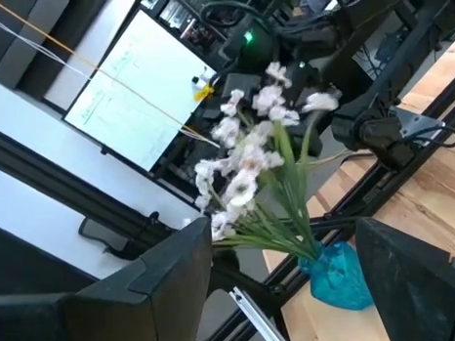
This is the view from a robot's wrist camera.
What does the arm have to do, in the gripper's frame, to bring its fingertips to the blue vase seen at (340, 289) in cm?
Right by 9.5 cm; down by 23.5 cm; forward by 24.8 cm.

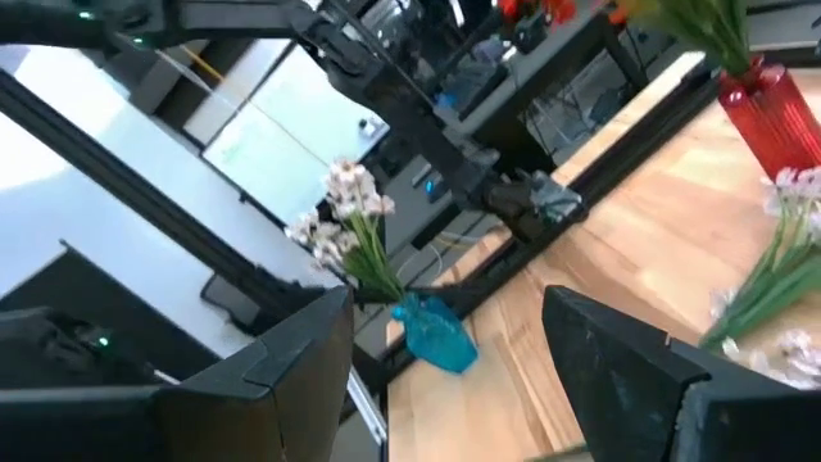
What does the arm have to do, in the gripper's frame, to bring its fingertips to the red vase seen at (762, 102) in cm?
Right by 29.5 cm; up by 3.5 cm; forward by 28.9 cm.

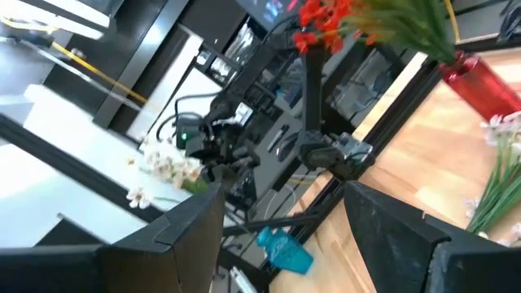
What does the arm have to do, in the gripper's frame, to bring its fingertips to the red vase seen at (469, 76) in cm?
Right by 28.2 cm; up by 1.8 cm; forward by 29.2 cm.

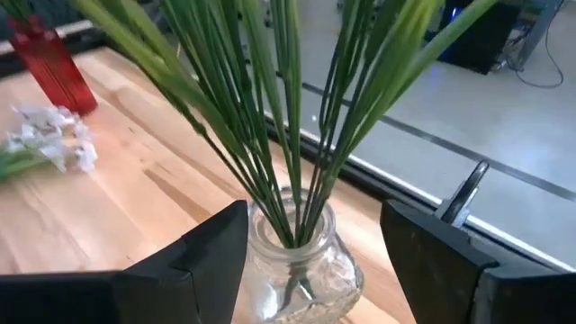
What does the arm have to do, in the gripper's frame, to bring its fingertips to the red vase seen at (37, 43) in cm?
Left by 33.1 cm; up by 6.8 cm; forward by 29.2 cm.

